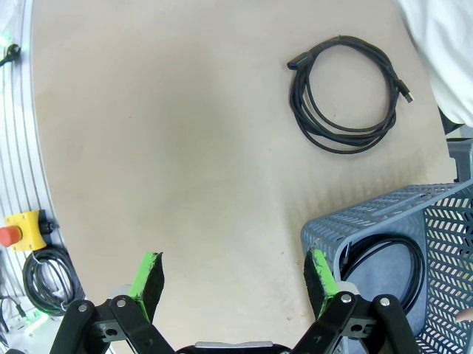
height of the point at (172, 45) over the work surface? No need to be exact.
It's 0 in up.

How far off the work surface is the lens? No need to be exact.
The camera is at 13 in.

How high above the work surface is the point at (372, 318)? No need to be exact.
It's 9 in up.

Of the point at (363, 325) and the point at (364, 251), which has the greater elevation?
The point at (363, 325) is higher.

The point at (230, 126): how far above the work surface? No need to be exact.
It's 0 in up.

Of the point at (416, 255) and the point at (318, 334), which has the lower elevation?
The point at (416, 255) is lower.

